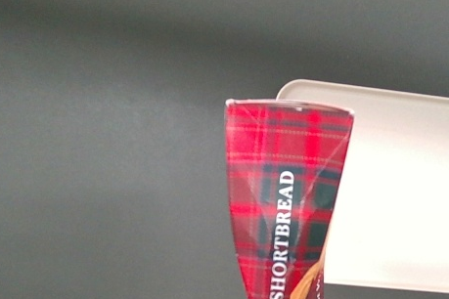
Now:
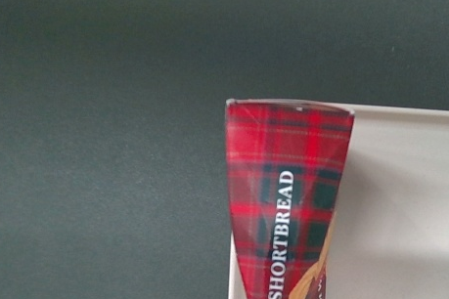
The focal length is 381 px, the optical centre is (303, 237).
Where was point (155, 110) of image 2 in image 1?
[234, 81]
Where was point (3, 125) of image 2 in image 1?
[160, 84]
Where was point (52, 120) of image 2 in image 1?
[184, 83]
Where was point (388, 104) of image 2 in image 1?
[343, 84]
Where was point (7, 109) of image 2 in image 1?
[162, 77]
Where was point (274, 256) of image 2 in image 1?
moved
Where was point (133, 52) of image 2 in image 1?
[224, 52]
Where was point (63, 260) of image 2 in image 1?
[186, 152]
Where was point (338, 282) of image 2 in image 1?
hidden
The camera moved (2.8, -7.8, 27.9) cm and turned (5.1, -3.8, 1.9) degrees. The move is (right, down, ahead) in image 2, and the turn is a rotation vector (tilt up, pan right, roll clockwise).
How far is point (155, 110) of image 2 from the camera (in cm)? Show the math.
Same point in image 1: (234, 81)
Lens distortion: small
With the camera's turn undone = (234, 81) rotated by (-5.1, 3.8, -1.9) degrees = (257, 122)
Shift in x = 257 − 155 = 102 px
Pixels from centre = 257 − 303 = -46 px
Depth = (focal length × move right − pixels from centre × move ahead) ÷ shift = (381 × 2.8 − (-46) × 27.9) ÷ 102 = (1066.8 − (-1283.4)) ÷ 102 = 2350.2 ÷ 102 = 23.0 cm
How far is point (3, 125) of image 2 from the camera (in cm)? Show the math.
Same point in image 1: (160, 84)
Lens distortion: small
With the camera's turn undone = (160, 84) rotated by (-5.1, 3.8, -1.9) degrees = (188, 129)
Shift in x = 188 − 3 = 185 px
Pixels from centre = 188 − 303 = -115 px
Depth = (focal length × move right − pixels from centre × move ahead) ÷ shift = (381 × 2.8 − (-115) × 27.9) ÷ 185 = (1066.8 − (-3208.5)) ÷ 185 = 4275.3 ÷ 185 = 23.1 cm
